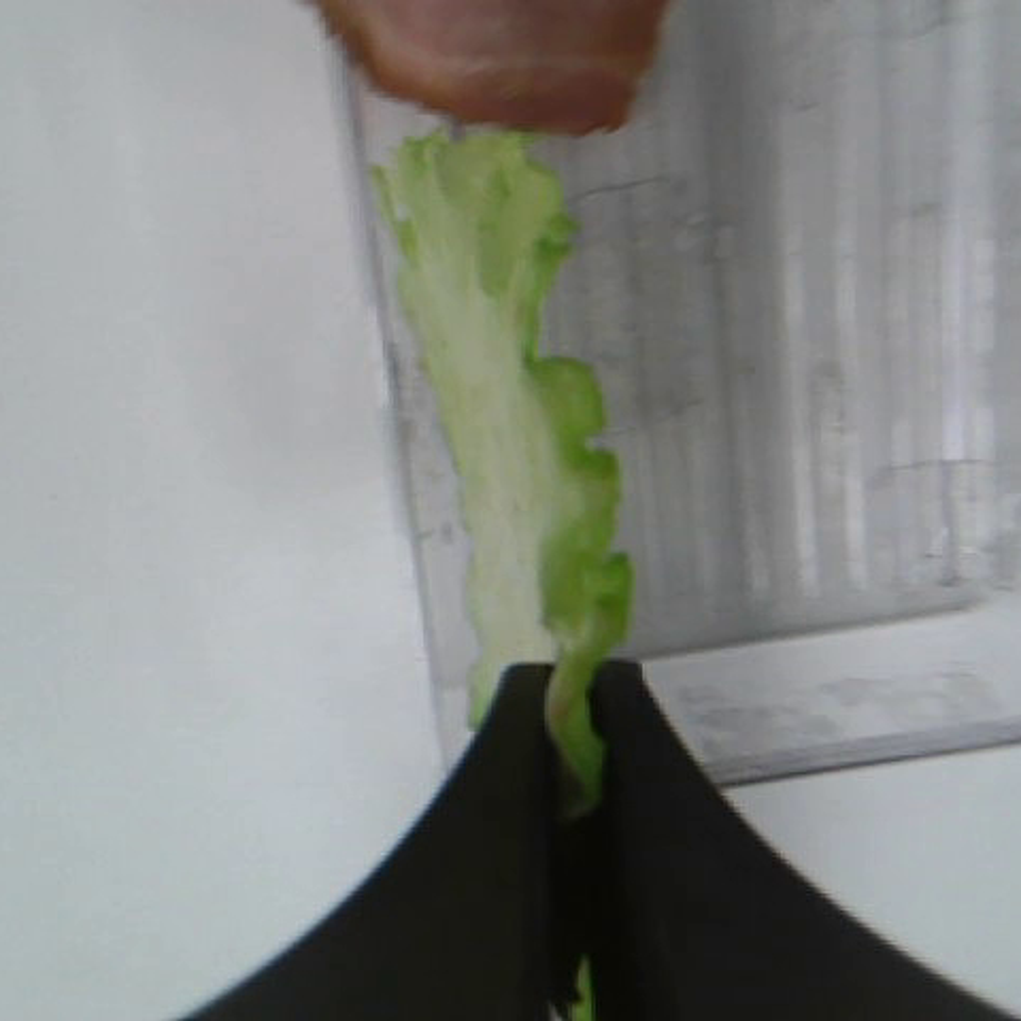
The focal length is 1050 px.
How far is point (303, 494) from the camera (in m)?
0.234
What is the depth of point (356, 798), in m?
0.250
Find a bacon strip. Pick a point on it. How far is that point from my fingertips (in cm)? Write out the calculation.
Where the fingertips would meet: pixel (563, 740), depth ≈ 12.1 cm
Bacon strip: pixel (532, 64), depth ≈ 20.8 cm
Ahead = object depth − fingertip depth = 20.8 − 12.1 = 8.7 cm
Right of the fingertips ≈ -0.6 cm
Down from the fingertips ≈ -11.0 cm
Distance = √(ahead² + right² + down²) = √(8.7² + (-0.6)² + (-11.0)²) = 14.0 cm
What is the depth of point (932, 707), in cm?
25.3
